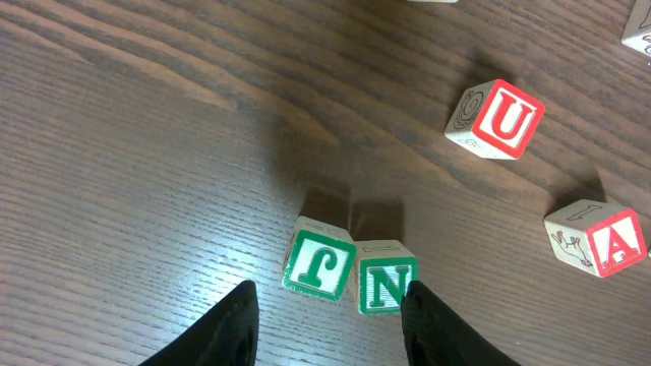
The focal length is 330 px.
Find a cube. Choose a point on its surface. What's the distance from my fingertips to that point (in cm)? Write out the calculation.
Where the fingertips would meet: at (324, 300), depth ≈ 9.5 cm
Cube: at (321, 250), depth ≈ 15.7 cm
Ahead = object depth - fingertip depth = 15.7 - 9.5 = 6.2 cm
Right of the fingertips ≈ -0.2 cm
Down from the fingertips ≈ -0.2 cm
Total distance = √(ahead² + right² + down²) = √(6.2² + (-0.2)² + (-0.2)²) = 6.2 cm
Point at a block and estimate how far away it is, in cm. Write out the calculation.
Location: (498, 115)
Edge pixels: (460, 102), (530, 137)
Apparent size = √((530 - 460)² + (137 - 102)²) = 78 px
True size ≈ 3.9 cm
Depth = focal length · true size / apparent size = 330 · 3.9 / 78 = 16.5 cm
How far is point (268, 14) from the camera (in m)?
0.17
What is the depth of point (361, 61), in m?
0.18
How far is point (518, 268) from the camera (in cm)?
20.3
